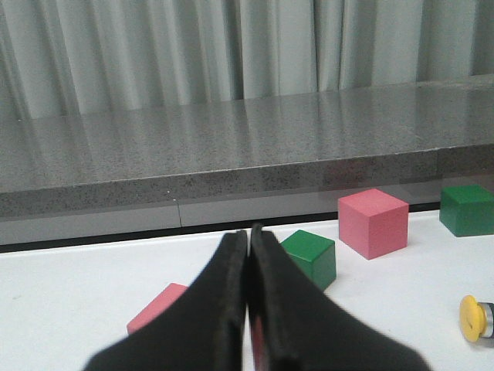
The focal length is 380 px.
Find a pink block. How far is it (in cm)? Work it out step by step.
Pixel: (373, 216)
Endpoints: (373, 188), (373, 257)
Size in pixels = 257 - 188 = 69 px
True size ≈ 8.8 cm
Depth = focal length * true size / size in pixels = 380 * 8.8 / 69 = 48.5 cm
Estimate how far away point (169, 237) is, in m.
0.563
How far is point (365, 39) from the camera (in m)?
1.146
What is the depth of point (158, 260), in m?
0.510
